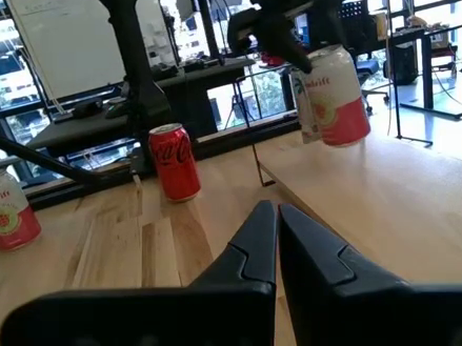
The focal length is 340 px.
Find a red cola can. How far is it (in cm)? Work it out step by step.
Position in the image: (167, 137)
Edge pixels: (164, 125), (185, 199)
Span in the image = √((185 - 164)² + (199 - 125)²) = 77 px
Physical span ≈ 12.9 cm
Depth = focal length × physical span / span in the image = 340 × 12.9 / 77 = 57.0 cm
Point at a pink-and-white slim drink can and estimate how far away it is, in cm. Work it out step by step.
Position in the image: (332, 81)
Edge pixels: (322, 48), (348, 145)
Span in the image = √((348 - 322)² + (145 - 48)²) = 100 px
Physical span ≈ 13.3 cm
Depth = focal length × physical span / span in the image = 340 × 13.3 / 100 = 45.2 cm
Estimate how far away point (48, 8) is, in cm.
204.6
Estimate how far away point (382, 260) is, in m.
0.285
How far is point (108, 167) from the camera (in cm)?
81.1
